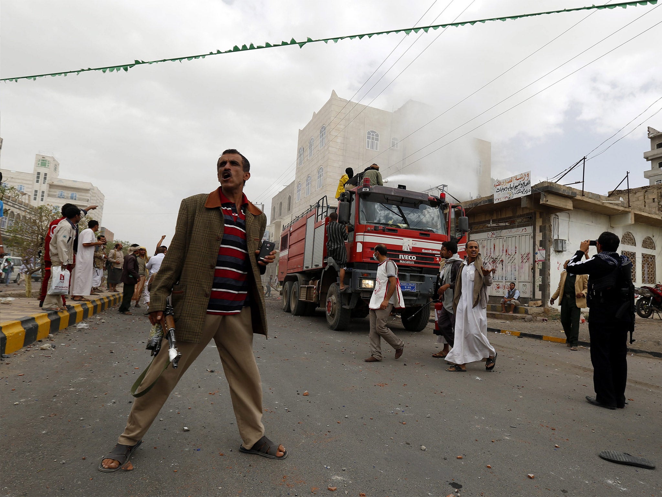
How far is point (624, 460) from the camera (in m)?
2.87
